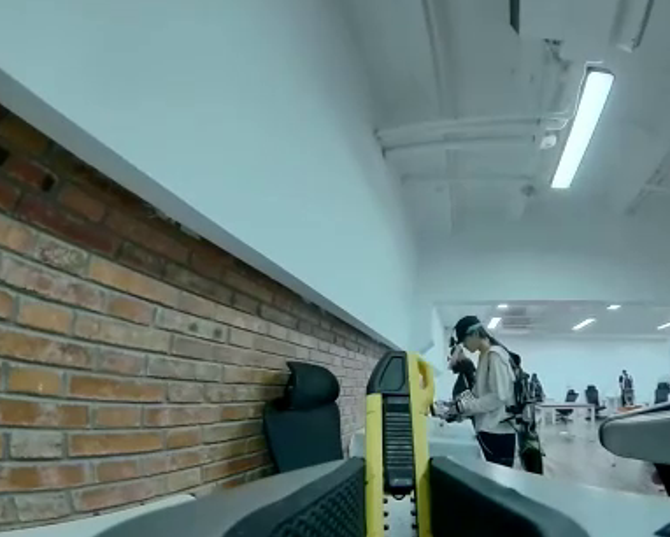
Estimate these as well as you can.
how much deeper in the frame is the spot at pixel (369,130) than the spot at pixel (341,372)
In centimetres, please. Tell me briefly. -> It's 30.1 centimeters deeper.
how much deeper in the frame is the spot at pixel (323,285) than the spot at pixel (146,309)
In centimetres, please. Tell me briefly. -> It's 48.6 centimeters deeper.
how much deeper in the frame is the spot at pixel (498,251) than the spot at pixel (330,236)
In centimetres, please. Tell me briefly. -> It's 160.0 centimeters deeper.
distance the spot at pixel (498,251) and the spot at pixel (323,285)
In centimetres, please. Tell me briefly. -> I get 258.0 centimeters.
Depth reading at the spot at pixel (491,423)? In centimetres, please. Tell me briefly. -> Roughly 118.4 centimeters.
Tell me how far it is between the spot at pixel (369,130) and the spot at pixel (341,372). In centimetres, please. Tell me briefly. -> About 151.1 centimeters apart.
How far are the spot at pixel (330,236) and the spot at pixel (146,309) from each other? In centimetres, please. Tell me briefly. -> ~74.6 centimeters
